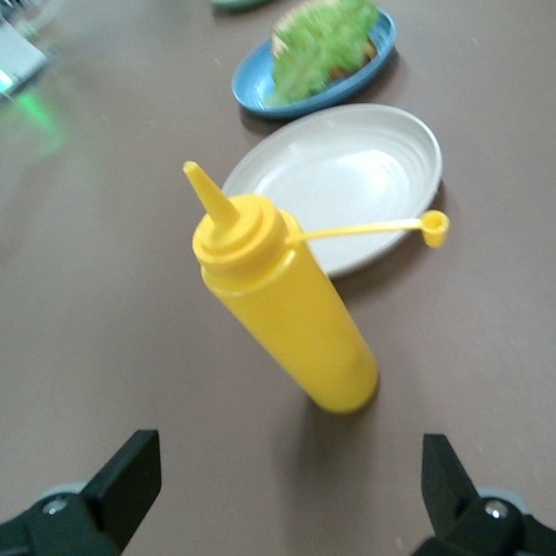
Lining my fingers up with the yellow plastic squeeze bottle located at (266,277) takes a sideways move of 1.2 centimeters to the left.
In camera coordinates, the yellow plastic squeeze bottle located at (266,277) has a depth of 17.5 centimeters.
